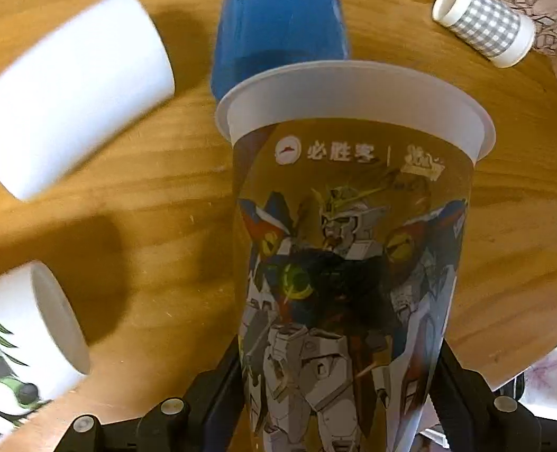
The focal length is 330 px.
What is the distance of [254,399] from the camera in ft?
0.25

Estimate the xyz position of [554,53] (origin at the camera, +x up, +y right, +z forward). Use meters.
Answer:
(0.289, 0.402, 0.312)

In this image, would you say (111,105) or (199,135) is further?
(199,135)

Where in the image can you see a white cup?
(71,95)

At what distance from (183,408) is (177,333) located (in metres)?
0.09

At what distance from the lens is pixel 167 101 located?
16.5 centimetres

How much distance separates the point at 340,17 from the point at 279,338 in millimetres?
158

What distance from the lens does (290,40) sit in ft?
0.40

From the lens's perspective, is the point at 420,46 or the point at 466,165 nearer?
the point at 466,165

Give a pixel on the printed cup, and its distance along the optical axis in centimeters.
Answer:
(351, 275), 6.2 centimeters

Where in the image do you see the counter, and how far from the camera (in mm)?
[166, 222], 156 mm

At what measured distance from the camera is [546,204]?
0.839 ft

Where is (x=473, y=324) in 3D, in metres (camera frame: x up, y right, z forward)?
(-0.072, 0.143, 0.201)

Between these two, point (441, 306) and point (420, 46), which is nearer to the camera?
point (441, 306)

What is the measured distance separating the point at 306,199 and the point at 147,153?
12.5 centimetres

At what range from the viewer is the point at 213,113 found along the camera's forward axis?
17.1 centimetres

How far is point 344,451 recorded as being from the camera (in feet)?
0.21

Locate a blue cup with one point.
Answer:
(280, 10)

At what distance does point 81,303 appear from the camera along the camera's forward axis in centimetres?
13.8

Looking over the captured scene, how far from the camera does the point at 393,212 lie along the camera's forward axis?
0.200ft
